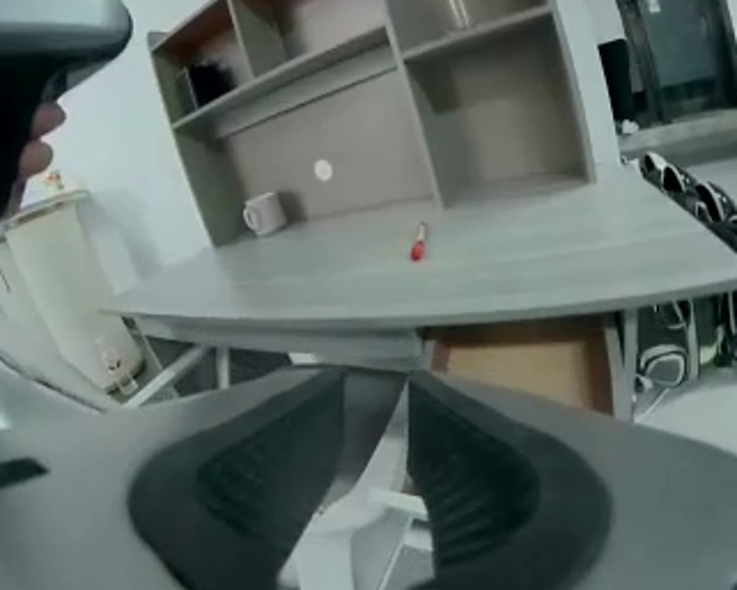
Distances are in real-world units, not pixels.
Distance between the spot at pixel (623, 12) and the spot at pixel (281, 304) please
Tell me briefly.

approx 146.7 inches

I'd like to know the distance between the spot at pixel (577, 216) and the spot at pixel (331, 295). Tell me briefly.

Somewhere around 12.0 inches.

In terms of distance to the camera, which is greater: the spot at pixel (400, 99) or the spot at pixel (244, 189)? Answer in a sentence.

The spot at pixel (244, 189) is further.

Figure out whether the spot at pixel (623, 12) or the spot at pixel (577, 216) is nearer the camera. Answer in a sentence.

The closer one is the spot at pixel (577, 216).

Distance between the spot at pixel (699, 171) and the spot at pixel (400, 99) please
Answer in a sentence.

It's about 122.4 inches.

